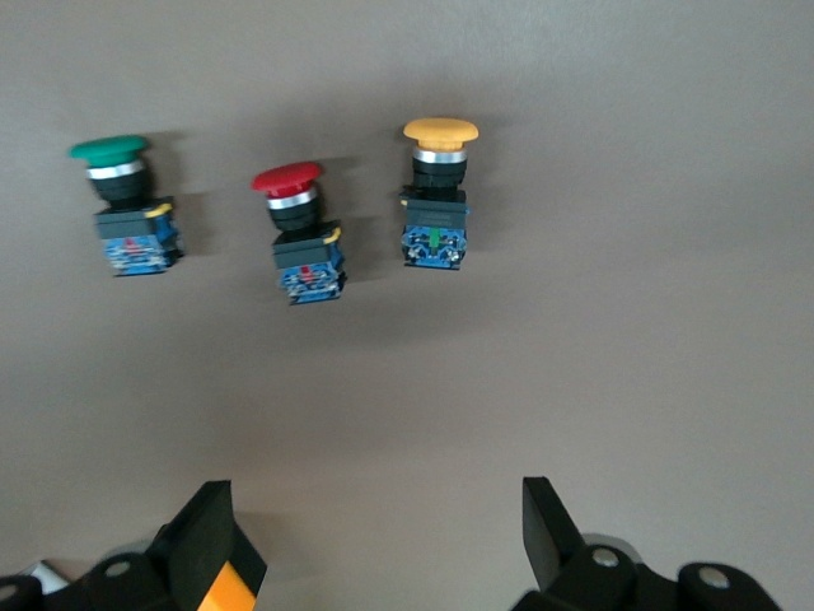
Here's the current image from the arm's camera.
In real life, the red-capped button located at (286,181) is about 0.037 m long.
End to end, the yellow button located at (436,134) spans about 0.037 m.
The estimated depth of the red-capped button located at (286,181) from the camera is 0.265 m.
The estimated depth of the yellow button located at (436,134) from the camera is 0.251 m.
